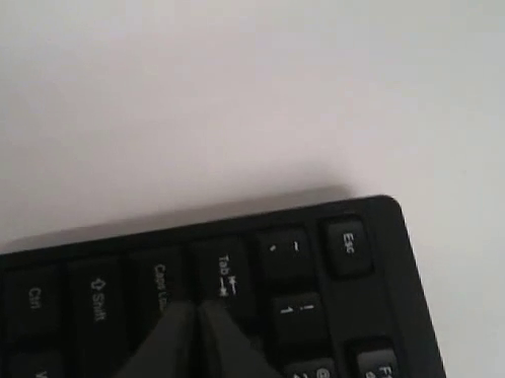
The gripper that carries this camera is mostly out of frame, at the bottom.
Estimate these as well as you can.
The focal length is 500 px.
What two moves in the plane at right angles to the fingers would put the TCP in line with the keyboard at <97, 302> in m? 0.028 m to the left; 0.000 m up.
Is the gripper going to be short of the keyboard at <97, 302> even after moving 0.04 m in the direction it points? No.
